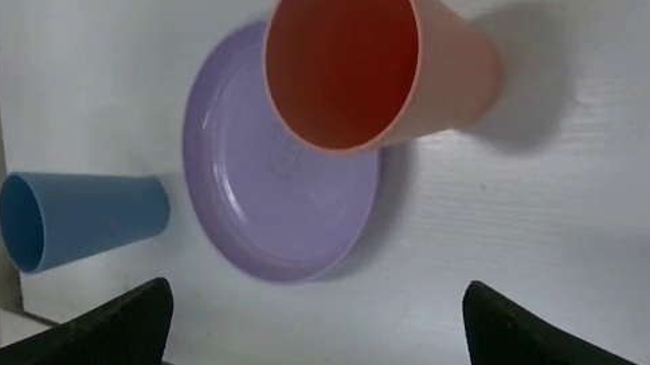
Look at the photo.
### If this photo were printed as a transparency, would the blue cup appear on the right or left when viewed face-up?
left

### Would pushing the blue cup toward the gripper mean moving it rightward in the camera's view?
yes

